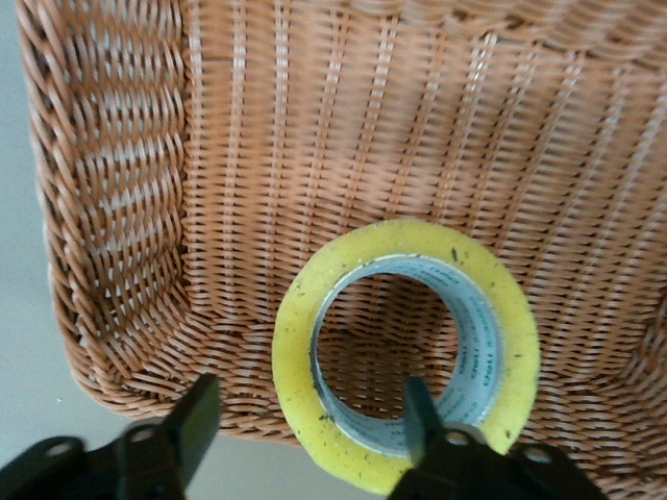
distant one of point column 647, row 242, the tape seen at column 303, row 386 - point column 647, row 242
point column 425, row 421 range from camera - 12.4cm
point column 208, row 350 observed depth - 23.2cm
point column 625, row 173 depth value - 20.3cm
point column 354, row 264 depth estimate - 17.1cm
